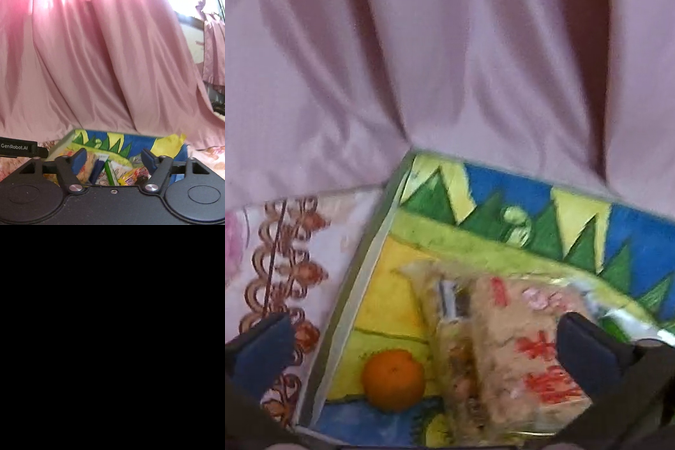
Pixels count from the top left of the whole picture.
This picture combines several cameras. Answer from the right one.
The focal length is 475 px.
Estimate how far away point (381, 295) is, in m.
0.299
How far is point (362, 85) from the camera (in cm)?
44.0
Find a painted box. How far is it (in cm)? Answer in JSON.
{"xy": [352, 304], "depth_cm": 27.6}
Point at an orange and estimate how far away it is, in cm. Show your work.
Position in the image: (392, 380)
Endpoints: (359, 380), (426, 380)
Size in the image = 426 - 359 = 67 px
Real size ≈ 3.5 cm
Depth = focal length * real size / size in the image = 475 * 3.5 / 67 = 24.8 cm
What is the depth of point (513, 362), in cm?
21.1
